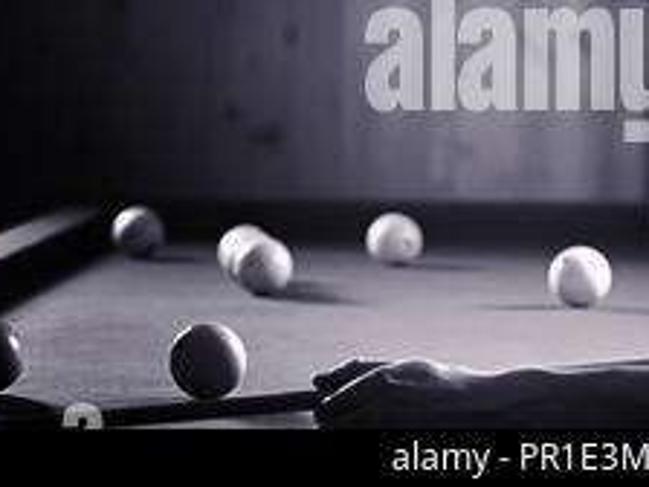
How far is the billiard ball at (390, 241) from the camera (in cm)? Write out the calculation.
Edge pixels: (364, 238), (423, 238)
True span ≈ 18.0 cm
Span in the image = 423 − 364 = 59 px
Focal length ≈ 1530 px
Depth = focal length × true span ÷ span in the image = 1530 × 18.0 ÷ 59 = 466.8 cm
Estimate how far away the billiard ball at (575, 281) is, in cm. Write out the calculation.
Edge pixels: (547, 277), (612, 277)
True span ≈ 16.5 cm
Span in the image = 612 − 547 = 65 px
Depth = focal length × true span ÷ span in the image = 1530 × 16.5 ÷ 65 = 388.4 cm
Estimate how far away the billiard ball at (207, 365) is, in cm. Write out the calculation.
Edge pixels: (168, 361), (247, 361)
True span ≈ 13.6 cm
Span in the image = 247 − 168 = 79 px
Depth = focal length × true span ÷ span in the image = 1530 × 13.6 ÷ 79 = 263.4 cm
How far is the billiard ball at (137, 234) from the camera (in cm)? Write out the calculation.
Edge pixels: (110, 231), (165, 231)
True span ≈ 17.4 cm
Span in the image = 165 − 110 = 55 px
Depth = focal length × true span ÷ span in the image = 1530 × 17.4 ÷ 55 = 484.0 cm
